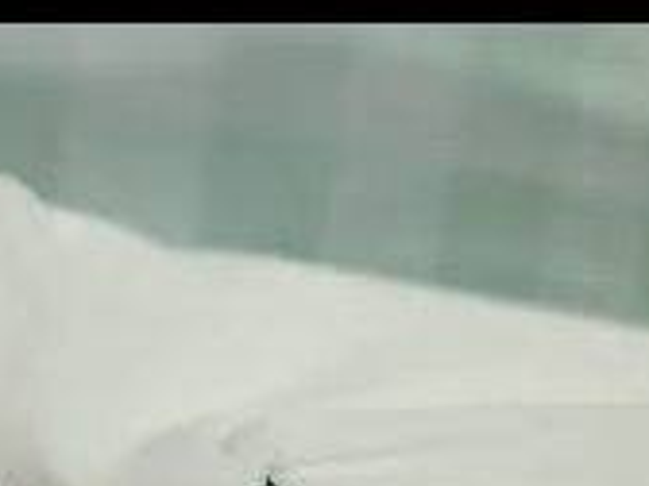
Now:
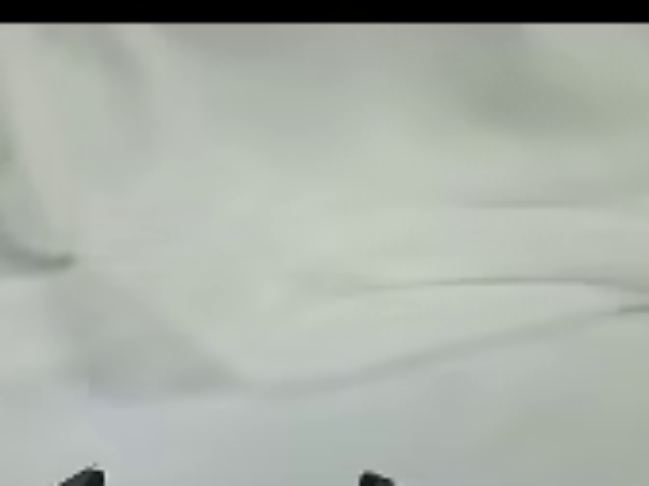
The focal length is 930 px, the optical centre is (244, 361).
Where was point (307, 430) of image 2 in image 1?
out of view
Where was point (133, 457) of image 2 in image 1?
out of view
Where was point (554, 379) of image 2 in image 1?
out of view
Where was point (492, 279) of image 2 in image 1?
out of view
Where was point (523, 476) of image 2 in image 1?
out of view
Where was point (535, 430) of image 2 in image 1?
out of view
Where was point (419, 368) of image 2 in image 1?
out of view
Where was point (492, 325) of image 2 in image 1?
out of view
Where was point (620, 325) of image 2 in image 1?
out of view
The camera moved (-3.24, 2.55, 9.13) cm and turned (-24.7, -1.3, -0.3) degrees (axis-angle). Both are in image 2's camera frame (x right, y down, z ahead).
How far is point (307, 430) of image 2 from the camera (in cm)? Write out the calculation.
Match in image 1: out of view, so can't triangulate
Depth ≈ 27.9 cm
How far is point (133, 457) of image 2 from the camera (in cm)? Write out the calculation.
Match in image 1: out of view, so can't triangulate
Depth ≈ 26.9 cm
